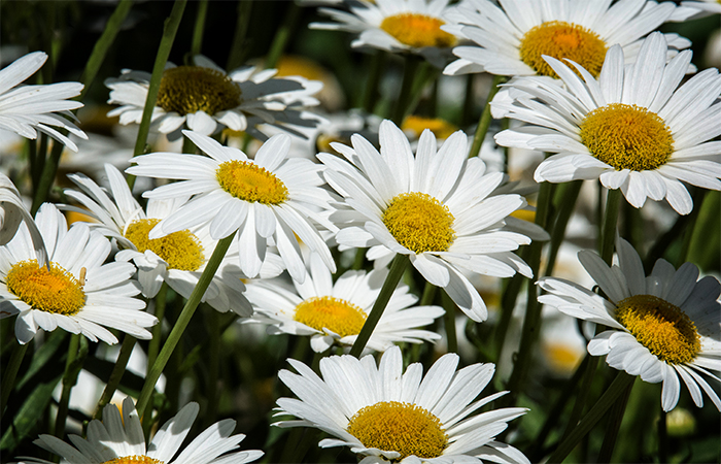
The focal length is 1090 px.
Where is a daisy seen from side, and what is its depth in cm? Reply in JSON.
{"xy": [427, 209], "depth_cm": 30.5}
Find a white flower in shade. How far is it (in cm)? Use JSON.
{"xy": [168, 249], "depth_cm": 31.5}
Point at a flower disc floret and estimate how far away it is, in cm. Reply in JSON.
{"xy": [399, 429], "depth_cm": 27.8}
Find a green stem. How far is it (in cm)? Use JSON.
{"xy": [183, 321], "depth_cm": 28.4}
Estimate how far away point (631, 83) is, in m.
0.330
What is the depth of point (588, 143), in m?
0.311
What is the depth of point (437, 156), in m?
0.319
